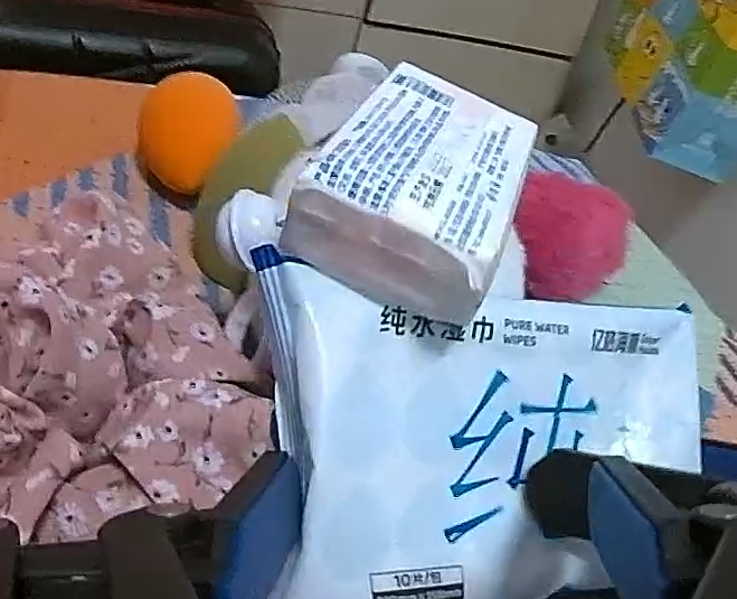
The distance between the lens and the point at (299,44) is 1073 millimeters.
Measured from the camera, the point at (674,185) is 985 millimeters away.
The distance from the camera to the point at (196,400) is 171 millimeters.
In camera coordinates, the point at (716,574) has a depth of 86 millimeters.
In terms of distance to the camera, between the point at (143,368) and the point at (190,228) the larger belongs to the point at (190,228).
